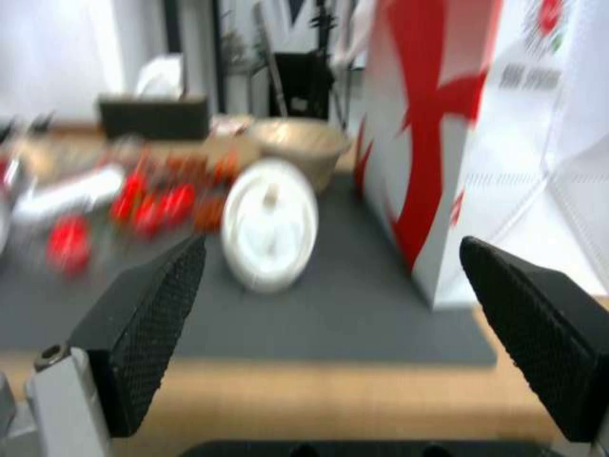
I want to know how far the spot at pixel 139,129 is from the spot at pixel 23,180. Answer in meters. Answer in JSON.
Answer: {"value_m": 0.305}
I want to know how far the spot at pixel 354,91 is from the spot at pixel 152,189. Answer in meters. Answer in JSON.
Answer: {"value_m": 2.441}
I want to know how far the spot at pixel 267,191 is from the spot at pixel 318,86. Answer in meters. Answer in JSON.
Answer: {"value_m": 2.121}
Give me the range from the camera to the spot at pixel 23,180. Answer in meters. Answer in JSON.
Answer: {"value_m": 0.425}
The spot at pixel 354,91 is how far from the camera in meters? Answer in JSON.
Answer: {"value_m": 2.626}
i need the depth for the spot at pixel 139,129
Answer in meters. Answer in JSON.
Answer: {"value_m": 0.704}
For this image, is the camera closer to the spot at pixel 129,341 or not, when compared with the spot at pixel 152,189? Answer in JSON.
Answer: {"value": true}
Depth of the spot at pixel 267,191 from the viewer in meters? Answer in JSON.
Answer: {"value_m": 0.292}
